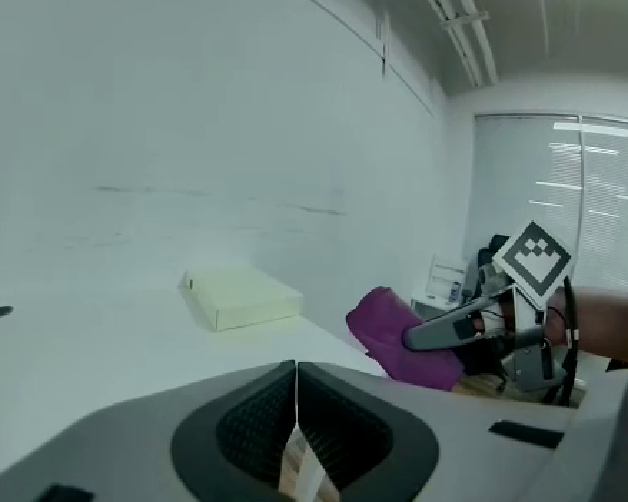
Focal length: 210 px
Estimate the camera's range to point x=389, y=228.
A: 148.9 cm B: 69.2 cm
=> A
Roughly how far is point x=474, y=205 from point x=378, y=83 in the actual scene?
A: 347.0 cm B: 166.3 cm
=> B
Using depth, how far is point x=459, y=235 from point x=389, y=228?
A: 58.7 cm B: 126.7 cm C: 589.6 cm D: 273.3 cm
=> B
